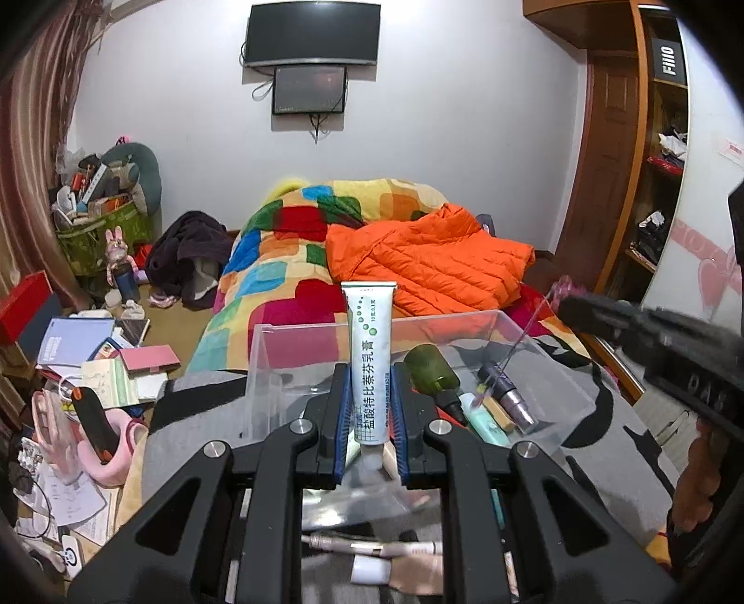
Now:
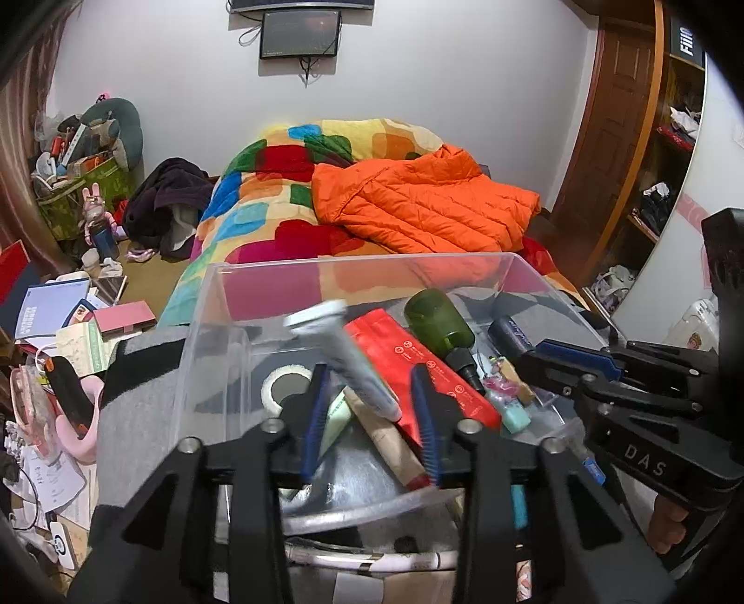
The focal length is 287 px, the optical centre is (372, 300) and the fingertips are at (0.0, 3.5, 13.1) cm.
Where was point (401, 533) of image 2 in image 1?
[405, 528]
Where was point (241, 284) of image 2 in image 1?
[278, 341]
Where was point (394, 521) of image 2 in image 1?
[399, 519]
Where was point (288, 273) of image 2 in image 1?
[314, 333]
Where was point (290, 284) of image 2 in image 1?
[316, 341]
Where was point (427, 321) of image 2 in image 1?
[421, 369]
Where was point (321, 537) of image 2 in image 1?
[342, 530]
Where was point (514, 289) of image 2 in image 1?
[500, 339]
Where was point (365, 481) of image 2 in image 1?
[376, 489]
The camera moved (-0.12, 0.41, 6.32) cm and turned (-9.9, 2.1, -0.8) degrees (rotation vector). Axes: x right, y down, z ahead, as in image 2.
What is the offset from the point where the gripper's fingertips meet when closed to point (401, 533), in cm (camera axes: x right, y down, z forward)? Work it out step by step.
In image 1: (405, 528)
Lens distortion: large, but it has little effect on this depth
With the camera's turn undone = (405, 528) rotated by (9.9, -2.1, 0.8) degrees = (389, 456)
Disparity in y = 456 − 533 = -77 px
Pixels from centre = 456 − 300 = 156 px
Depth = (focal length × move down − pixels from centre × move ahead) / disparity = (287 × 0.41 − 156 × 6.32) / (-77) = (117.67 − 985.92) / (-77) = -868.25 / (-77) = 11.3 cm
Right of the camera ≈ 1.5 cm
Down from the camera ≈ 12.3 cm
From the fingertips = (right, down, depth) − fingertips = (1.5, 12.3, 11.3) − (0.0, 3.5, 13.1) = (1.5, 8.8, -1.8) cm
Between the fingers? no
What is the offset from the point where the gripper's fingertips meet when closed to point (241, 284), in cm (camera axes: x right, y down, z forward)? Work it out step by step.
In image 1: (278, 341)
Lens distortion: too large to triangulate
Depth by eye ≈ 18.3 cm
Right of the camera ≈ -9.1 cm
Down from the camera ≈ -1.1 cm
From the fingertips = (right, down, depth) − fingertips = (-9.1, -1.1, 18.3) − (0.0, 3.5, 13.1) = (-9.1, -4.6, 5.2) cm
Between the fingers? no
